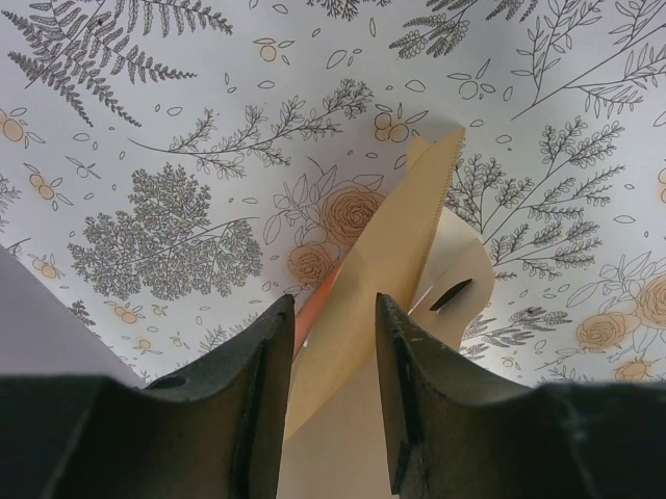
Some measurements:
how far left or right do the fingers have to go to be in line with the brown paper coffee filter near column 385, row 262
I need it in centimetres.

right 2.3

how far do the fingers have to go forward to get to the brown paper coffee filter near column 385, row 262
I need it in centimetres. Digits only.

3.5

